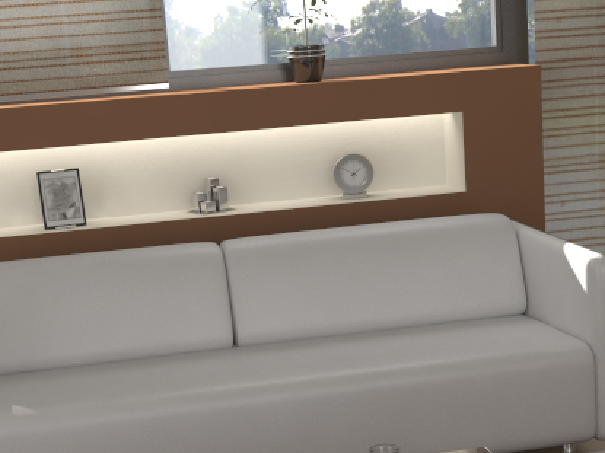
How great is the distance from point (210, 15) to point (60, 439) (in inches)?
82.2

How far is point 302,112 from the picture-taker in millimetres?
4965

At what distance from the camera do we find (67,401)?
3822 mm

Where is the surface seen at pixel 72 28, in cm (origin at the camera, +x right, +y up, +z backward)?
(-85, 73, -483)

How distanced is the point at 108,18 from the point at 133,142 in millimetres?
509

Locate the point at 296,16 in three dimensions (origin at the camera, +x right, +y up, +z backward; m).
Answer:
(-0.02, 0.82, -5.15)

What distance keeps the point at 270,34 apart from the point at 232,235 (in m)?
0.86

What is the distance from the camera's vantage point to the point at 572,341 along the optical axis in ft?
13.5

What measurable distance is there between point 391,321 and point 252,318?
486mm

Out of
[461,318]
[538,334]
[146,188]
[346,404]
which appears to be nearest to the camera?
[346,404]

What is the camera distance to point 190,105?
488cm

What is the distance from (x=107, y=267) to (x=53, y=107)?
2.47 ft

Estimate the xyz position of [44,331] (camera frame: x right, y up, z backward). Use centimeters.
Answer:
(-86, -35, -427)

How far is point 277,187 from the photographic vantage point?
5243 mm

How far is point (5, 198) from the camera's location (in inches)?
198

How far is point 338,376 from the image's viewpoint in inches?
154

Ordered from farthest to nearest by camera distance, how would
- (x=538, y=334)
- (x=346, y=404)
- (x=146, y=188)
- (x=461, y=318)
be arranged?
(x=146, y=188) > (x=461, y=318) > (x=538, y=334) > (x=346, y=404)

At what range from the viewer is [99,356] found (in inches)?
169

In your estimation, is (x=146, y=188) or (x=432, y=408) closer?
(x=432, y=408)

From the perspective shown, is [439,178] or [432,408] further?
[439,178]

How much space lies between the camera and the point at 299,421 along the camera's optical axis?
3.88 meters

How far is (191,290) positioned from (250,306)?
206 mm
